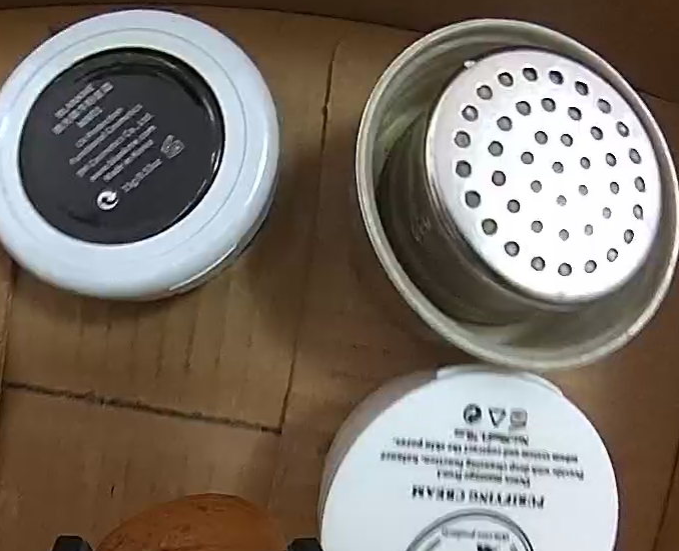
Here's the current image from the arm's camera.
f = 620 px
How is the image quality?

Slightly blurry, with a bright metal highlight

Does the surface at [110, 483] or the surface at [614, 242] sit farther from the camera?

the surface at [110, 483]

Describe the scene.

Several round containers rest on a brown surface that looks like cardboard. There is a pale jar with a black base, a metal piece full of holes, and a white tub with printed text. A rounded brown object sits between two dark gripper tips at the bottom edge.

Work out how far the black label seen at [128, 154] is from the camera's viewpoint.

13.1 cm

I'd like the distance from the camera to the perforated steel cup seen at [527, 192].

10.2 cm

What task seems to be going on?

The gripper seems to be handling a rounded brown object among items on a brown surface.

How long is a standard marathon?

A standard marathon is about 42.2 kilometres long.

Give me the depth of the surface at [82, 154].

13.0 cm

